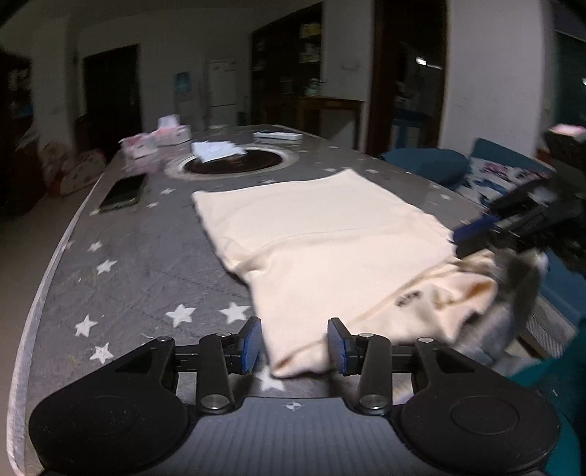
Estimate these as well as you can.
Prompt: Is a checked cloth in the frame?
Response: No.

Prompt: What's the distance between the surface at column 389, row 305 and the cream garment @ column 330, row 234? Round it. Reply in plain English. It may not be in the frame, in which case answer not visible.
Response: Looks like 11 cm.

